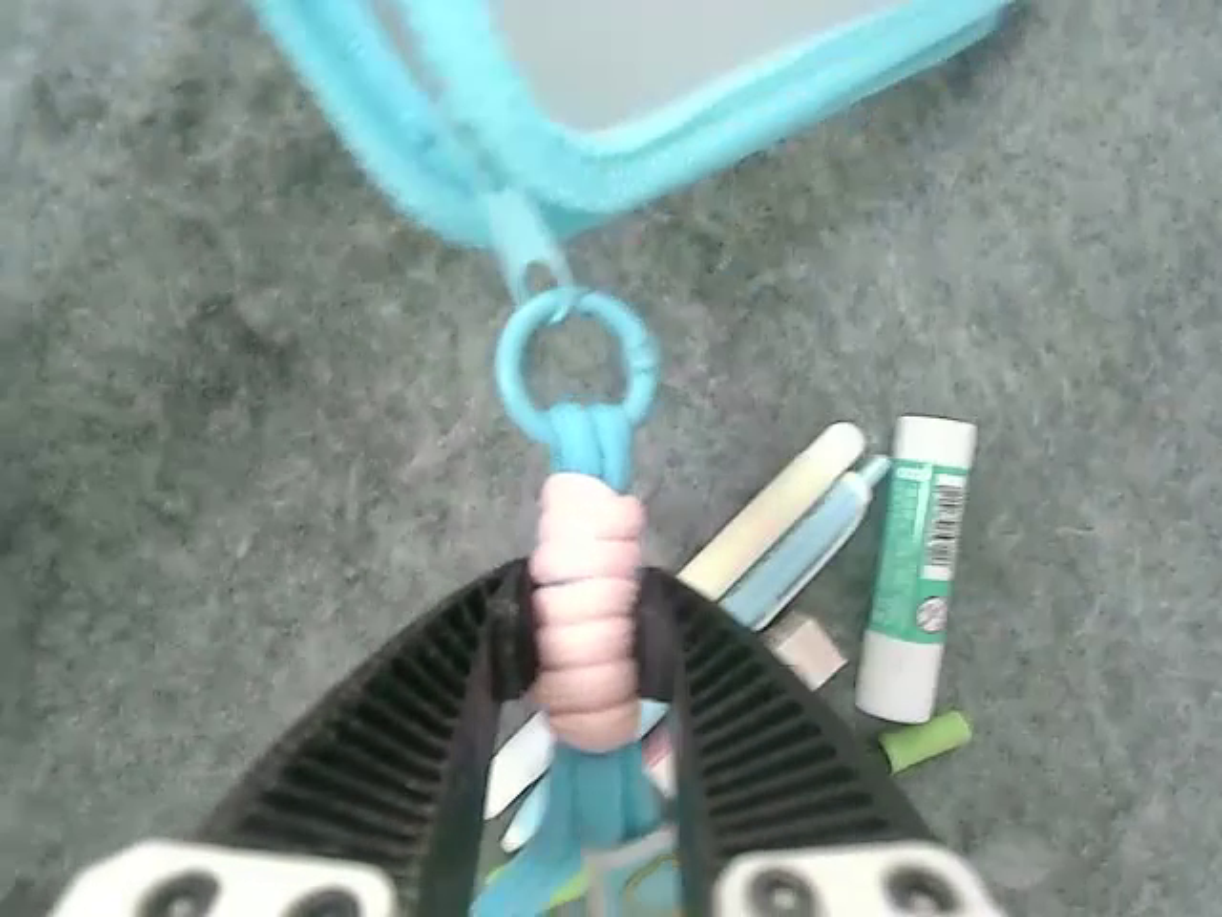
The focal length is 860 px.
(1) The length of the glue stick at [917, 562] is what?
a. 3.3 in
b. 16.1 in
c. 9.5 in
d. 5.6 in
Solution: a
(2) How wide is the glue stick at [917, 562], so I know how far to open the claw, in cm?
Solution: 2.0 cm
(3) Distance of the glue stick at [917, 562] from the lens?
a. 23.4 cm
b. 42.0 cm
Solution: a
